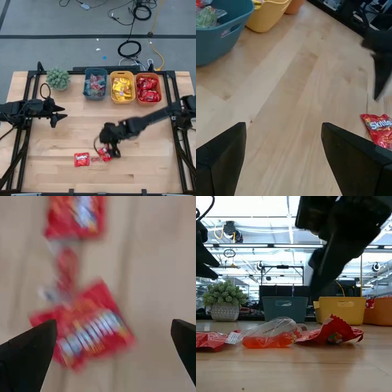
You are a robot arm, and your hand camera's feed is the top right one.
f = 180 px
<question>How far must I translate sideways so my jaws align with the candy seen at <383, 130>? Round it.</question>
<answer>right 20 centimeters</answer>
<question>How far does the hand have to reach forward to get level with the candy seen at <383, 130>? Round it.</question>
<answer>19 centimeters</answer>
